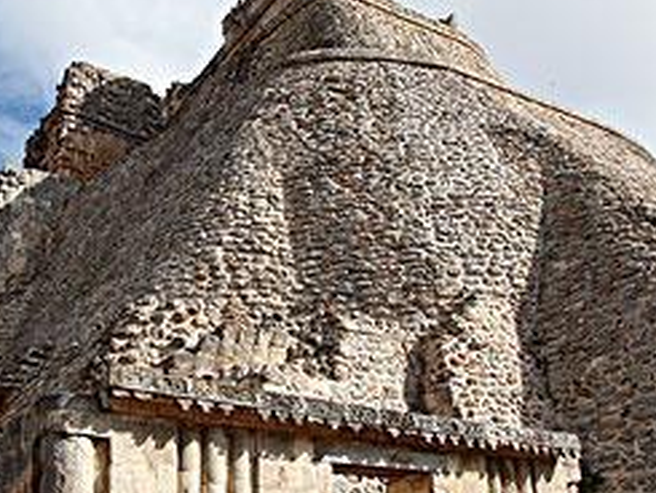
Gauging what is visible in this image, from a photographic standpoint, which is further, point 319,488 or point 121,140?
point 121,140

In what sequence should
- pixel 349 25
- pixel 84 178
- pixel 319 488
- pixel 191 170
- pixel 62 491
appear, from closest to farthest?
1. pixel 62 491
2. pixel 319 488
3. pixel 191 170
4. pixel 349 25
5. pixel 84 178

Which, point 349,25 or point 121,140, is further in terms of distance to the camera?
point 121,140

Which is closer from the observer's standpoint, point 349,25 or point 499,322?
point 499,322

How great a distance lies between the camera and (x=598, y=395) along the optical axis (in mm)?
10554

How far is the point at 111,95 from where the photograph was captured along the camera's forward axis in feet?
92.8

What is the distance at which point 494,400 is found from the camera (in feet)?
36.7

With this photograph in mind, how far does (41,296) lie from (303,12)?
39.1 ft

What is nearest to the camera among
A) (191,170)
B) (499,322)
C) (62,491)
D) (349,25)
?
(62,491)

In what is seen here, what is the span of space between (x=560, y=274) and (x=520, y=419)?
3.01 m

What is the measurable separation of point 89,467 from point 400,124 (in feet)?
42.3

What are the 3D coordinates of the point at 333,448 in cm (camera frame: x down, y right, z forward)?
(192, 3, 694)

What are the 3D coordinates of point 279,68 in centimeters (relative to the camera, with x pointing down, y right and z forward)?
(-463, -137, 2006)

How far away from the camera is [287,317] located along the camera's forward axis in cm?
1231

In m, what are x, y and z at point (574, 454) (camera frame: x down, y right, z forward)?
(2.54, 2.94, 9.30)

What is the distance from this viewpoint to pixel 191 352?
7.74m

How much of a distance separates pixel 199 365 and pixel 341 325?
4.76 m

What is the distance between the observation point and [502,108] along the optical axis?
19156 mm

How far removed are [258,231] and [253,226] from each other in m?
0.16

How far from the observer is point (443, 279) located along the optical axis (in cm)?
1301

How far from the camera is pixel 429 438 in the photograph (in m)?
7.71

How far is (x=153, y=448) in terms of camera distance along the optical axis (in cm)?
576

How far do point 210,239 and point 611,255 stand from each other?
21.7ft
